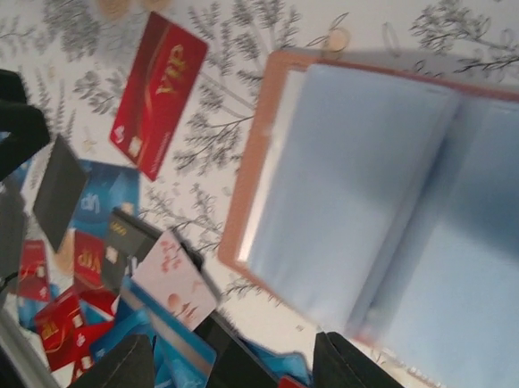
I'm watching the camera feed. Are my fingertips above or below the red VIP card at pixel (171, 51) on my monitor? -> Below
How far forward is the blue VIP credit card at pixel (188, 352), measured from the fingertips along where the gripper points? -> 3.6 inches
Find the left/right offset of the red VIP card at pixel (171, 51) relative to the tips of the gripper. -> 1.5 inches to the left
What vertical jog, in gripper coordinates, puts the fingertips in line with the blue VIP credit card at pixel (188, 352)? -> 3.6 inches down
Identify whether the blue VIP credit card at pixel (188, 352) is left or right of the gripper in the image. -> Left
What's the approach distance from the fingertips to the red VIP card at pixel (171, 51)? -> 6.3 inches
